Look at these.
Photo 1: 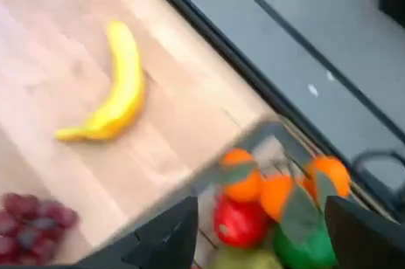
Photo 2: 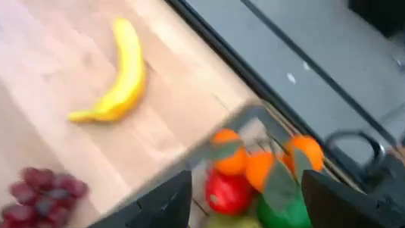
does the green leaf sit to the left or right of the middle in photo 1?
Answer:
right
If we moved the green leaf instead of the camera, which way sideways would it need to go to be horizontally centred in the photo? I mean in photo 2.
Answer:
left
